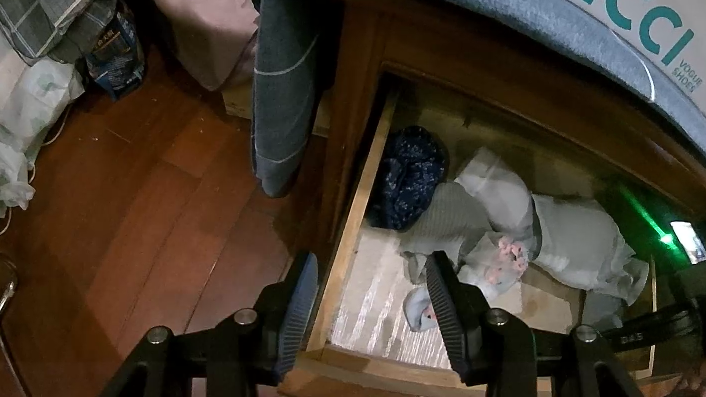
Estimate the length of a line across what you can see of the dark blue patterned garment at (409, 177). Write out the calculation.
Physical span ≈ 10.0 cm
Edge pixels: (395, 230), (424, 128)
Span in the image = √((424 - 395)² + (230 - 128)²) = 106 px
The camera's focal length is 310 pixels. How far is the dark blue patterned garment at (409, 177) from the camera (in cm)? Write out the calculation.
Depth = focal length · physical span / span in the image = 310 · 10.0 / 106 = 29.2 cm
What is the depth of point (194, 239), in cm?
48.0
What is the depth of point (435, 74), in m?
0.187
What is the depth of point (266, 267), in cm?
48.6
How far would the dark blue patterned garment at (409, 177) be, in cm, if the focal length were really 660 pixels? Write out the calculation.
Depth = focal length · physical span / span in the image = 660 · 10.0 / 106 = 62.3 cm
